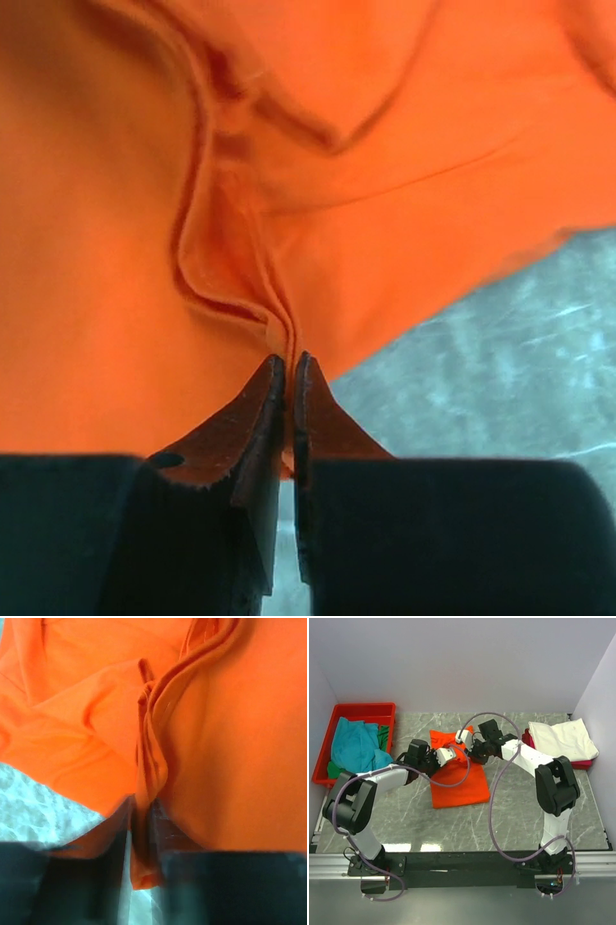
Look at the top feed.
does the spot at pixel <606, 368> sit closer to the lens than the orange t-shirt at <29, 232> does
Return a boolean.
false
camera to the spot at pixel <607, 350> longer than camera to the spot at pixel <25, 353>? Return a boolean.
true
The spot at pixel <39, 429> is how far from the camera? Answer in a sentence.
The z-distance from the camera to the spot at pixel <39, 429> is 0.188 m.
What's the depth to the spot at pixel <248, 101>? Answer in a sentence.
Seen from the camera, the spot at pixel <248, 101> lies at a depth of 0.173 m.
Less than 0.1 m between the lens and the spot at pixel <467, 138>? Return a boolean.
false
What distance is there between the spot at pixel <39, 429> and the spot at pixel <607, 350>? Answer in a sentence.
The direct distance between the spot at pixel <39, 429> and the spot at pixel <607, 350> works out to 0.253 m.
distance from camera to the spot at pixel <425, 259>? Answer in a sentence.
Seen from the camera, the spot at pixel <425, 259> lies at a depth of 0.194 m.
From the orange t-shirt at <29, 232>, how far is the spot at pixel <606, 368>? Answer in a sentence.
In the real scene, the orange t-shirt at <29, 232> and the spot at pixel <606, 368> are separated by 0.259 m, point to point.
